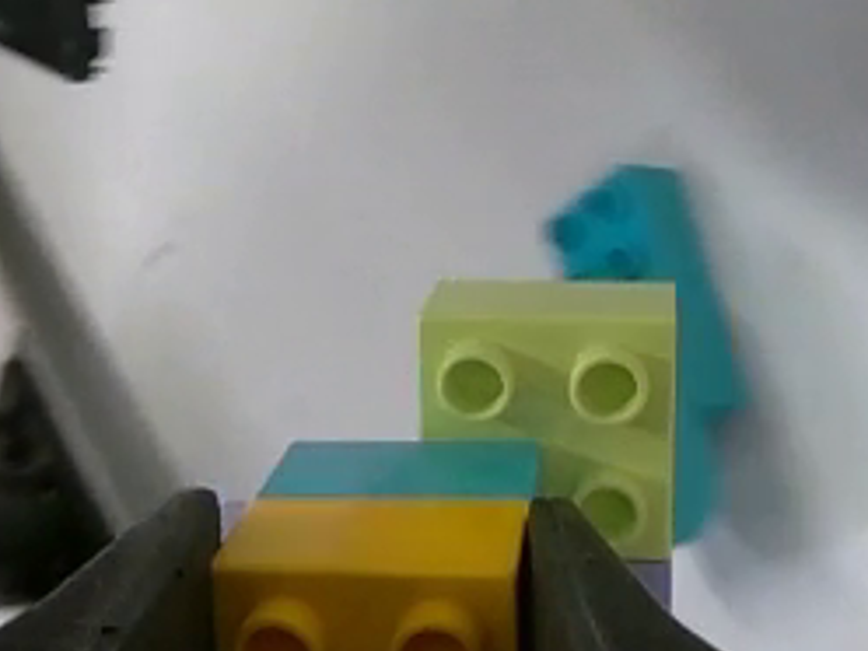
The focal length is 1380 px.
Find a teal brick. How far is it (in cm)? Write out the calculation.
Position in the image: (320, 467)
Edge pixels: (274, 470), (540, 470)
Span in pixels = 540 - 274 = 266 px
Real span ~ 3.1 cm
Depth = focal length * real span / span in pixels = 1380 * 3.1 / 266 = 16.1 cm
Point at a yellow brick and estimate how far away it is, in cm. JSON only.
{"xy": [369, 614], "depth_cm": 13.5}
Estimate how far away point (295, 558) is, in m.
0.137
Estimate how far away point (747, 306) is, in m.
0.329
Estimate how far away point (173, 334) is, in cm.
57.0
